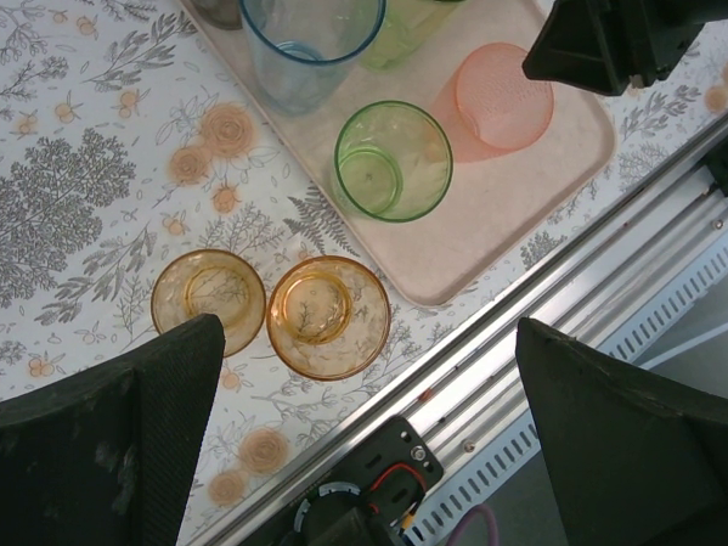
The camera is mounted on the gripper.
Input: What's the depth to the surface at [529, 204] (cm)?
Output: 44.5 centimetres
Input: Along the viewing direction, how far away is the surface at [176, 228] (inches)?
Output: 15.0 inches
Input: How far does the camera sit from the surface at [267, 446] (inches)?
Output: 15.7 inches
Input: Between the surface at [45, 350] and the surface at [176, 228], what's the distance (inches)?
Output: 5.3 inches
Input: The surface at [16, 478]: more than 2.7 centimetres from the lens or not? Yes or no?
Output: yes
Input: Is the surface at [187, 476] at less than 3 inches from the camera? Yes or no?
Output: no
